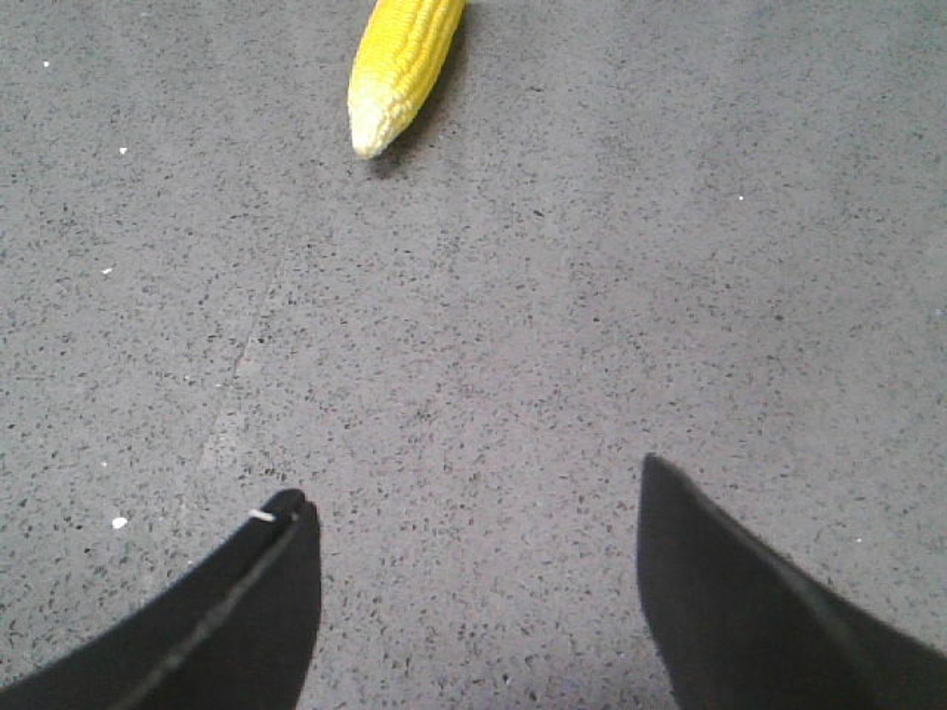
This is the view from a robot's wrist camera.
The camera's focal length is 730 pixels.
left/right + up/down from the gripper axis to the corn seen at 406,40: left 4.0 cm, up 8.2 cm
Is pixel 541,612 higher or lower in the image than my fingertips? lower
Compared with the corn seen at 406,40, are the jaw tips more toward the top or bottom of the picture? bottom
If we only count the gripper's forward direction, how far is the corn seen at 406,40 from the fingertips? 33.1 cm
